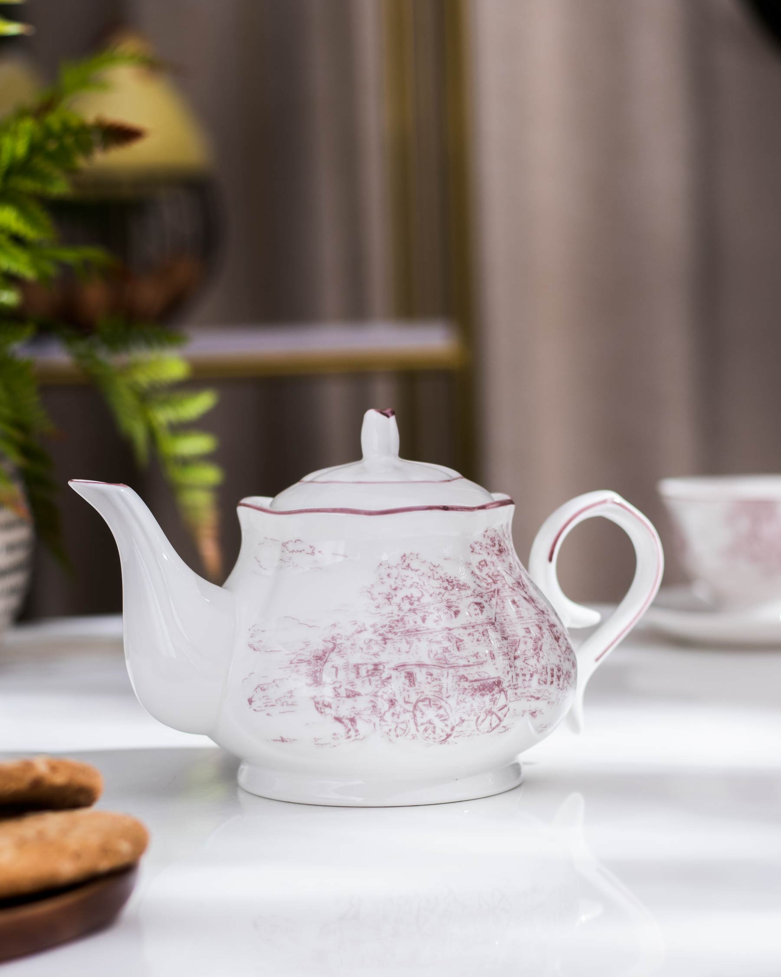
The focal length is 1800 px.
The camera's distance to the teapot lid comes out to 705 mm.
The camera's distance to the white ceramic teapot comes out to 667 mm.
The camera's distance to point (x=763, y=526) comes out to 988 mm.
The camera's distance to the teapot foot base comes out to 673 mm.
The camera's distance to point (x=447, y=814) comes out to 671 mm.
The camera's distance to point (x=221, y=695) comes out to 682 mm.
